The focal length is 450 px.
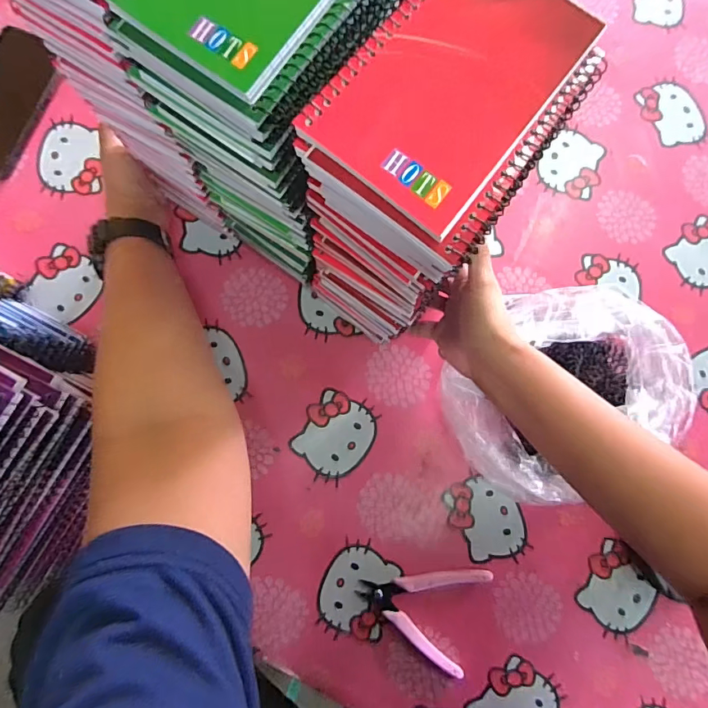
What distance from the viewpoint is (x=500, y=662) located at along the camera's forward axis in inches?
16.94

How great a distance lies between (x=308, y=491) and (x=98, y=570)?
0.262 meters

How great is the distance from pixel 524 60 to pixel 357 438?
0.341 m

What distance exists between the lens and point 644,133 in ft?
1.713

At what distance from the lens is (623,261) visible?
497 mm

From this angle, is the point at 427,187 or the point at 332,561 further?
the point at 332,561

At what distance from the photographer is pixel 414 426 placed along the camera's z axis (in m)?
0.460

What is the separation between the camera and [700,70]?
1.769ft

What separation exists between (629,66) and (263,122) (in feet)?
1.795

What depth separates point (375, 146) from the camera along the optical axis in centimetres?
19.6

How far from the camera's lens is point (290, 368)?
0.463 m

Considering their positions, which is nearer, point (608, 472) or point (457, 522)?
point (608, 472)

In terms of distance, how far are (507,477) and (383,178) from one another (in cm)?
31.8

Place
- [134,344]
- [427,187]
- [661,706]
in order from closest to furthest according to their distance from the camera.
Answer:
[427,187] → [134,344] → [661,706]

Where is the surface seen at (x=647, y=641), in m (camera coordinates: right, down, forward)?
(0.288, 0.282, 0.439)

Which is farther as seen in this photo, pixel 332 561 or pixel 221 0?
pixel 332 561

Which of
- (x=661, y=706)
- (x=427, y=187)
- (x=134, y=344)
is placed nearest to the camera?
(x=427, y=187)

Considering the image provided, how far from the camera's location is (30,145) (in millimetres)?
477

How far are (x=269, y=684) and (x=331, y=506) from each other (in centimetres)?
20.1

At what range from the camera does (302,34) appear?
205mm

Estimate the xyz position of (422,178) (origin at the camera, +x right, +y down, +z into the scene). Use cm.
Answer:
(2.9, -7.6, 19.3)

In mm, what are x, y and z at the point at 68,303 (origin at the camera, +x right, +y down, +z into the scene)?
(-292, -52, 459)

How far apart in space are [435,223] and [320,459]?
312mm
